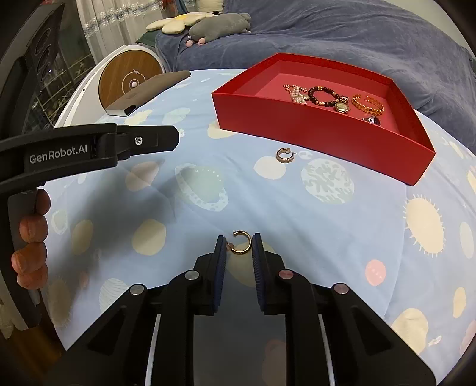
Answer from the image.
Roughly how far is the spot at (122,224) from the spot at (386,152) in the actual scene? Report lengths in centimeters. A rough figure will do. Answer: 26 centimeters
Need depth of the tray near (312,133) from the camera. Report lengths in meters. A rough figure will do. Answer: 0.16 meters
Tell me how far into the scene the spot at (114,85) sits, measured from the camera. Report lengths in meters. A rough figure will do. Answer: 0.70 meters
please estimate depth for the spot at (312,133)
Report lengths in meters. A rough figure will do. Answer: 0.16 meters
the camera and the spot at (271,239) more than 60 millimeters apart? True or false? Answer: true
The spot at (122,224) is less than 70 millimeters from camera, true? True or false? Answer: false
